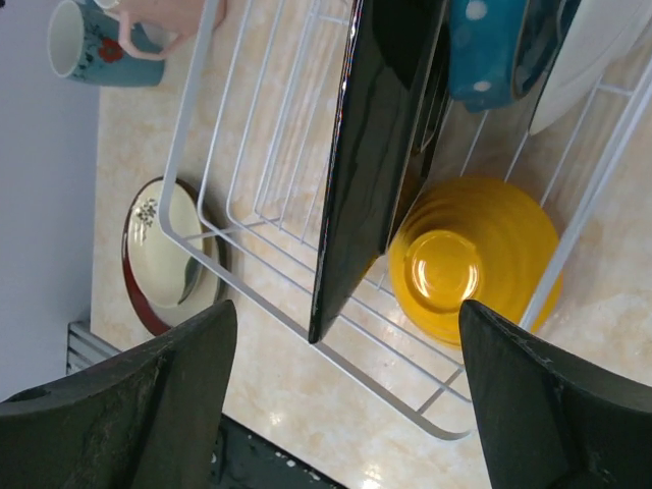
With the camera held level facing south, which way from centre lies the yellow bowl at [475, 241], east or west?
west
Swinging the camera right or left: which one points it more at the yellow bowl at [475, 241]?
right
